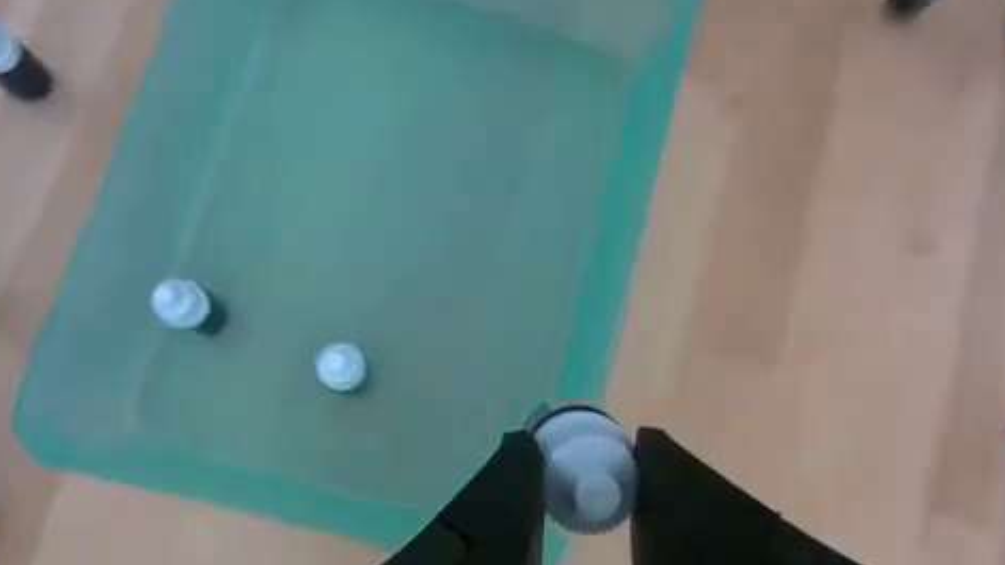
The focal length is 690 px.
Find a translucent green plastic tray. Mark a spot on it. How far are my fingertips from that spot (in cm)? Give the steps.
Where the fingertips would meet: pixel (590, 466), depth ≈ 11.0 cm
Translucent green plastic tray: pixel (385, 167), depth ≈ 31.4 cm
Forward = object depth - fingertip depth = 31.4 - 11.0 = 20.4 cm
Right of the fingertips ≈ -7.5 cm
Down from the fingertips ≈ -10.0 cm
Straight-line distance = √(forward² + right² + down²) = √(20.4² + (-7.5)² + (-10.0)²) = 23.9 cm
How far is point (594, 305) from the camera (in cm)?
32.1
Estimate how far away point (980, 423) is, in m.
0.345
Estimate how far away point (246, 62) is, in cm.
31.2
